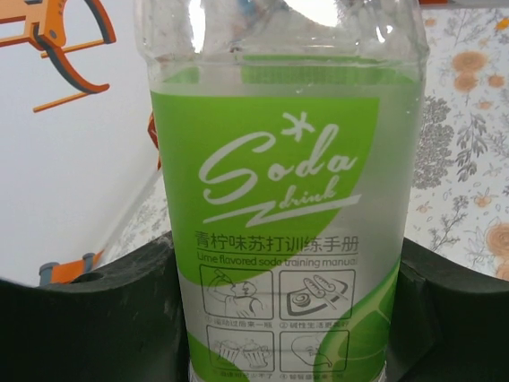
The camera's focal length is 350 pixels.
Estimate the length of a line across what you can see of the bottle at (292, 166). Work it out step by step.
Actual size: about 5.4 cm
Edges: (162, 166), (412, 166)
Size in the image = 412 - 162 = 250 px
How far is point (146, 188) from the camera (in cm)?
67.7
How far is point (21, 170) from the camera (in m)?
0.516
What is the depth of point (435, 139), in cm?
47.8
